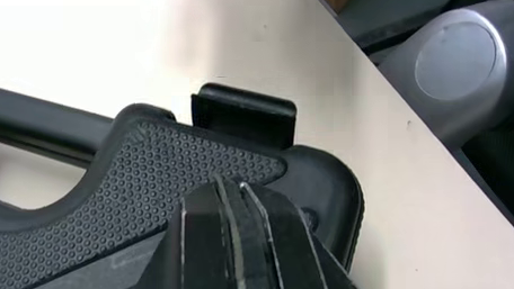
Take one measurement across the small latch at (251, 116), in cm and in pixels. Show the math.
Real size: about 3.1 cm
Opposite edges: (191, 102), (294, 127)
Apparent size = sqrt((294 - 191)^2 + (127 - 102)^2) = 106 px
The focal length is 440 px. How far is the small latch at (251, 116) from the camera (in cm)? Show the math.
Distance = focal length * real size / apparent size = 440 * 3.1 / 106 = 12.9 cm
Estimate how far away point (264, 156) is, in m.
0.121
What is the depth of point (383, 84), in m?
0.194
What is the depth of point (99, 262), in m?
0.103
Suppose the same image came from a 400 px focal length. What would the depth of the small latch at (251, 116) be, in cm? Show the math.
Distance = focal length * real size / apparent size = 400 * 3.1 / 106 = 11.7 cm
